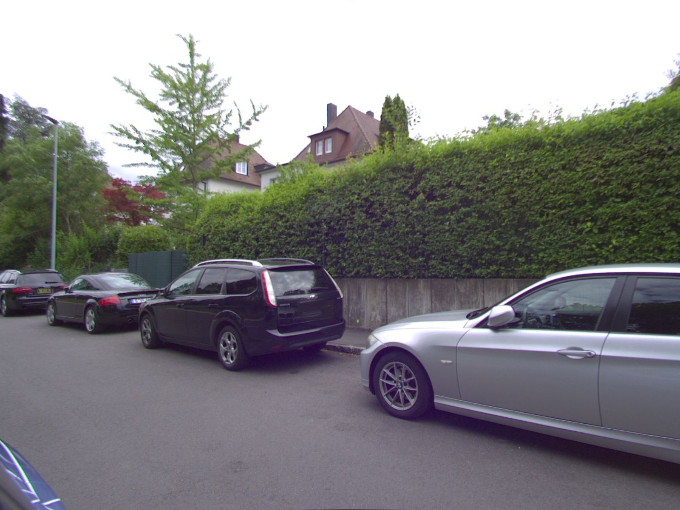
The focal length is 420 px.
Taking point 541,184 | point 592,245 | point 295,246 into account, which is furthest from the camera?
point 295,246

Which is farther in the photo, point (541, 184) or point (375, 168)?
point (375, 168)

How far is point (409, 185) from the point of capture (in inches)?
325

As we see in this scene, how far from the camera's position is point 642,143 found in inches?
222

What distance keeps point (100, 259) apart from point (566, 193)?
1091 inches

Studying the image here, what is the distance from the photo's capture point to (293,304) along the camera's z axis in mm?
5771

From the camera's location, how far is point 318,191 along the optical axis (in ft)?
33.4

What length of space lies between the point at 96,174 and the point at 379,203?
73.9 feet

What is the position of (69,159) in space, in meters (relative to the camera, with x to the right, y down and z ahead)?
(-15.76, -5.44, 25.22)

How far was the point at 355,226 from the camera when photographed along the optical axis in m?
8.81

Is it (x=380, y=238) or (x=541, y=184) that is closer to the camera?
(x=541, y=184)

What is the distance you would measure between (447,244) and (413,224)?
31.4 inches

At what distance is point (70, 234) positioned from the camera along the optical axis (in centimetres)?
2446

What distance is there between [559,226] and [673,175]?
4.82ft

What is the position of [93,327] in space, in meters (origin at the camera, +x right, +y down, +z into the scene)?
(-5.41, 1.55, 9.51)

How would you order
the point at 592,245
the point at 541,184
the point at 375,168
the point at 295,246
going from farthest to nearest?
the point at 295,246 → the point at 375,168 → the point at 541,184 → the point at 592,245

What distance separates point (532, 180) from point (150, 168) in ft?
73.2

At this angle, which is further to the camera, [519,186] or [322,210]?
[322,210]

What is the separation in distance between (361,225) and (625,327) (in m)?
5.58

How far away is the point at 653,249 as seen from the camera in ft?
17.9

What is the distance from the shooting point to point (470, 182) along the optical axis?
7294 millimetres

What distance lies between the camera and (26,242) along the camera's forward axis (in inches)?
1006

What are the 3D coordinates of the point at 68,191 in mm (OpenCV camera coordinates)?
(-14594, -3348, 23328)
